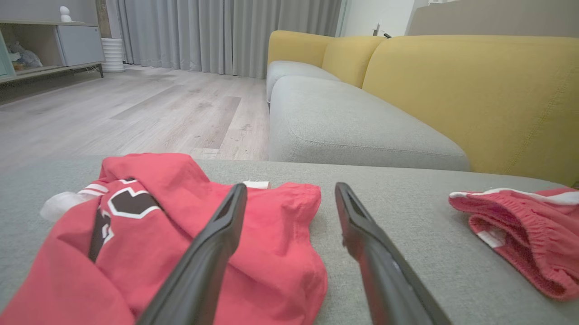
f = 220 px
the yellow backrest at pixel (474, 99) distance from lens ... 680 mm
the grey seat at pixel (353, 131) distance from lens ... 596 mm
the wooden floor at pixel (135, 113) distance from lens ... 1449 mm
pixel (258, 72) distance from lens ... 3289 mm
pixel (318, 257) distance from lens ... 171 mm
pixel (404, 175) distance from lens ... 353 mm
